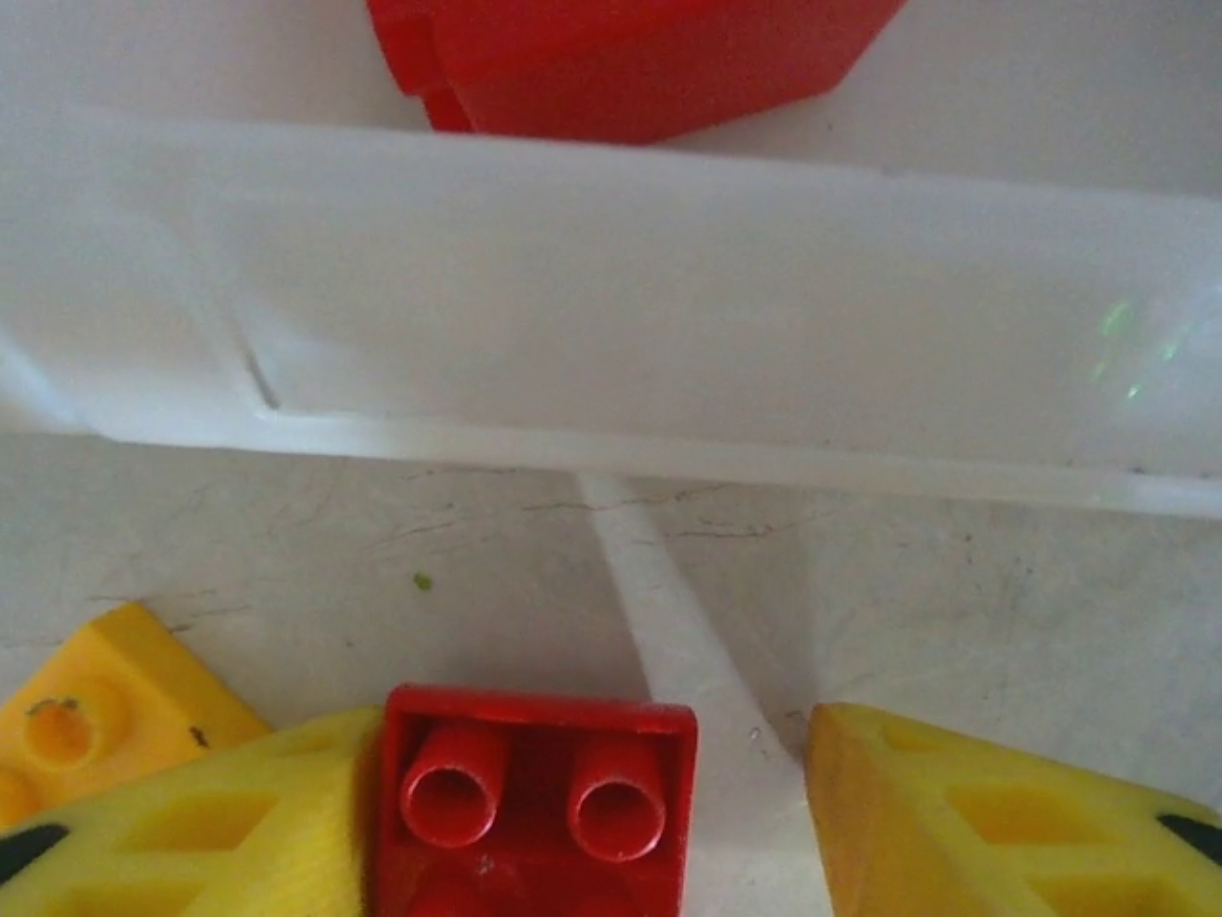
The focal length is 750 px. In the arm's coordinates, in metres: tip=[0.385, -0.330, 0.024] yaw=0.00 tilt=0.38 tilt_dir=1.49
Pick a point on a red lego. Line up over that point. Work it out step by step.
Red lego: pixel (535, 793)
Going straight down, the gripper lands at: (606, 744)
Error right in the picture: about -0.008 m
Error up in the picture: about 0.001 m
Picture right, in the arm's axes = (cos(yaw), sin(yaw)) = (cos(0.00), sin(0.00)) = (1.000, 0.000)
Picture up, in the arm's axes = (-sin(yaw), cos(yaw)) = (0.000, 1.000)
Move = error right * picture right + error up * picture up = -0.008 * (1.000, 0.000) + 0.001 * (0.000, 1.000) = (-0.008, 0.001) m
Goal = tip + move = (0.385, -0.330) + (-0.008, 0.001) = (0.377, -0.329) m
Length of the move = sqrt((-0.008)^2 + 0.001^2) = 0.008 m
Lined up to begin with (within 0.02 m)? 0.008 < 0.02, so yes
